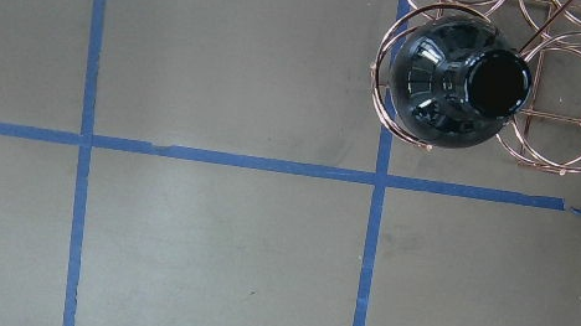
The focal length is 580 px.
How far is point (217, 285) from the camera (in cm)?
48.8
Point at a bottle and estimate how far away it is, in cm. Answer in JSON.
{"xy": [459, 79], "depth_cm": 22.6}
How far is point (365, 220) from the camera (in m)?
0.481
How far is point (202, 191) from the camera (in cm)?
47.9
